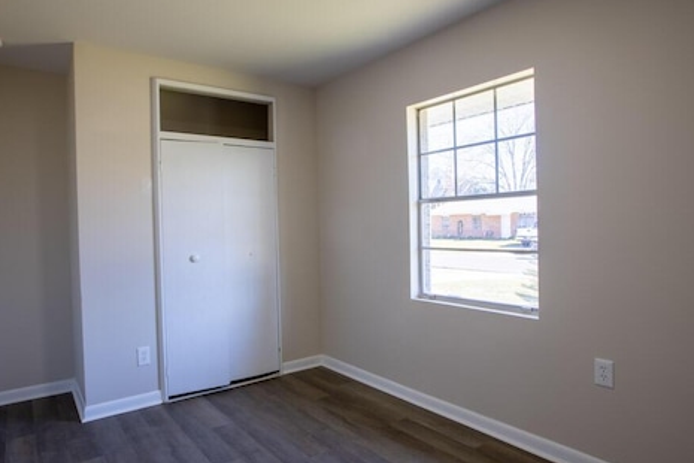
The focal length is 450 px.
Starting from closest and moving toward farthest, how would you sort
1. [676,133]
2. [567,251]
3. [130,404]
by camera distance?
[676,133] < [567,251] < [130,404]

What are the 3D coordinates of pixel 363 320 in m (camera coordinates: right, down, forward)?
(0.12, 0.70, 3.58)

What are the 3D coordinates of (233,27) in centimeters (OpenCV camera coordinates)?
(-70, -124, 272)

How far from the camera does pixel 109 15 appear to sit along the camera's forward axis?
2482mm

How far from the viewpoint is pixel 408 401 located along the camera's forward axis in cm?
317

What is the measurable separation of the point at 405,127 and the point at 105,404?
9.06 feet

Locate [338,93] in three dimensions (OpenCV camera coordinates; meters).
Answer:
(-0.08, -1.15, 3.77)

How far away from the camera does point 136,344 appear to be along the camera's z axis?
3.06m

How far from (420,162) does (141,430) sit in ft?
8.27

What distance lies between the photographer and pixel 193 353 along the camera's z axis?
3292 millimetres

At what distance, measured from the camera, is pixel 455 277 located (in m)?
2.96

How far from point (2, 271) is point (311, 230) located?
7.78 ft

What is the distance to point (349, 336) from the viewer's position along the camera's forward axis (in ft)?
12.2

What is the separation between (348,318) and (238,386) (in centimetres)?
102

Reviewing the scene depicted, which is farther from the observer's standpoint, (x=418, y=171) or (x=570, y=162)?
(x=418, y=171)

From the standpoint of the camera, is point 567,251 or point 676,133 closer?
point 676,133

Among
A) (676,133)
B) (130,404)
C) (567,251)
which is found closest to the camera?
(676,133)

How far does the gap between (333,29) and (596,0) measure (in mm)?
1391

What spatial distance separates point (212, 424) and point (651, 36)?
121 inches

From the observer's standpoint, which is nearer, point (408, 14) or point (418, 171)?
point (408, 14)

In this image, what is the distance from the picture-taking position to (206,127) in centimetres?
358

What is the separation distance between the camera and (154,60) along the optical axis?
3.14 meters

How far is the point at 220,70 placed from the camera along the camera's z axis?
3.45 meters
